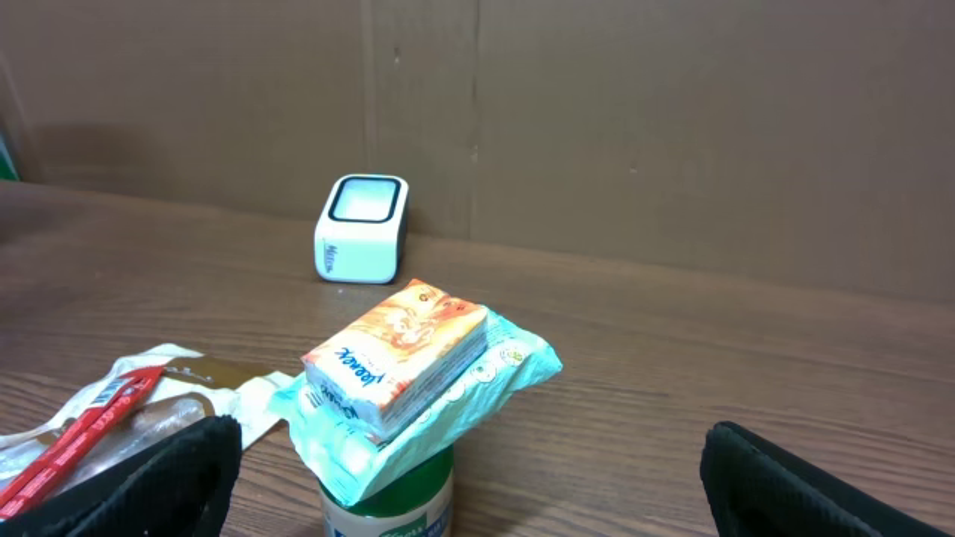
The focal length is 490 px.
Operator: If you widened the canvas to add room next to the barcode on the side away from the snack packet near <382, 367>, which edge would you extend, right or left?
Robot: Left
Operator: With col = 1 - int(2 * x / width), which index would the barcode get, column 0 or column 1?
Robot: Column 1
Operator: When rendering a z-buffer whose values increase with distance from the camera, which has the smaller value, the barcode or the snack packet near <382, 367>?
Robot: The snack packet
